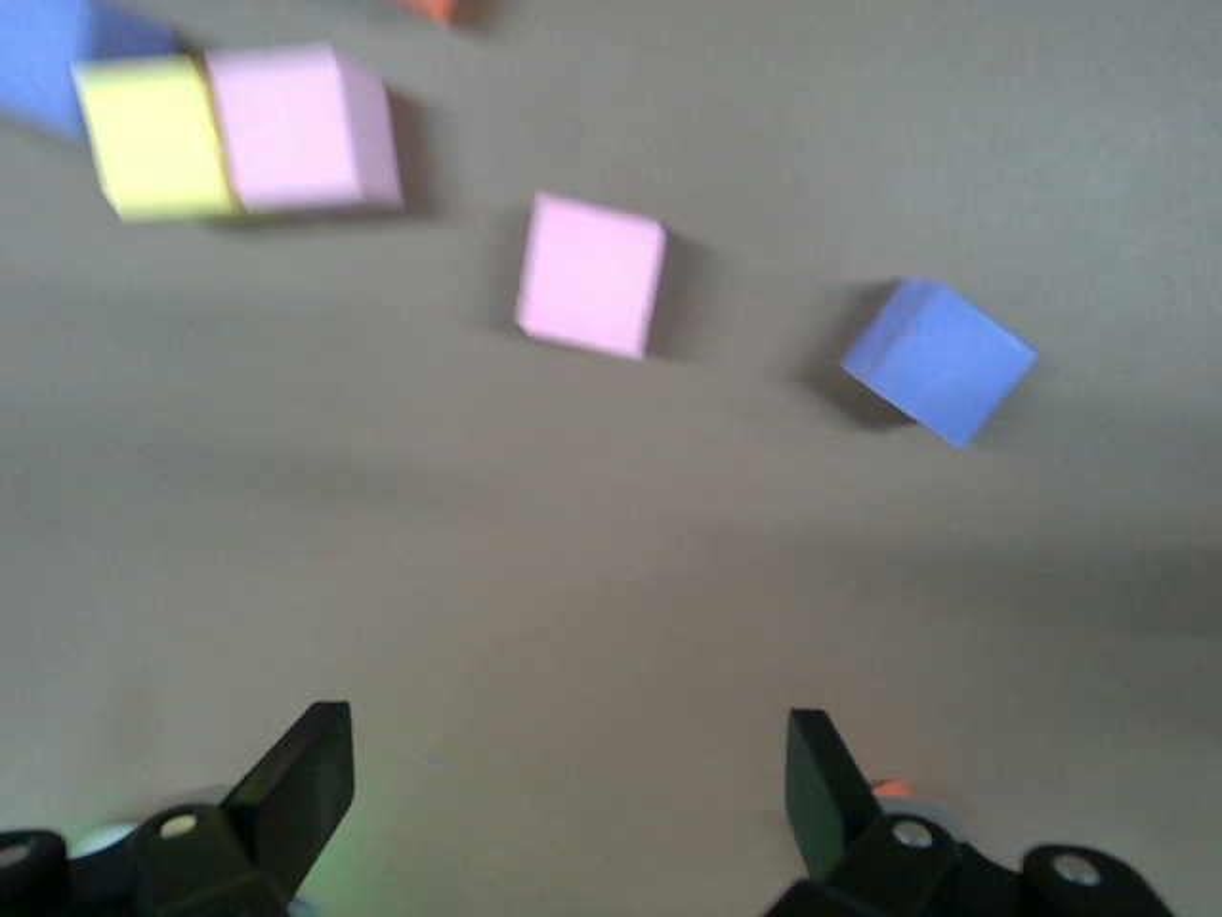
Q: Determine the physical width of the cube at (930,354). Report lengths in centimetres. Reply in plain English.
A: A gripper closing on the cube at (930,354) needs an opening of about 7.7 cm.
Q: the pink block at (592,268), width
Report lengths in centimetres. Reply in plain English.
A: A gripper closing on the pink block at (592,268) needs an opening of about 6.4 cm.
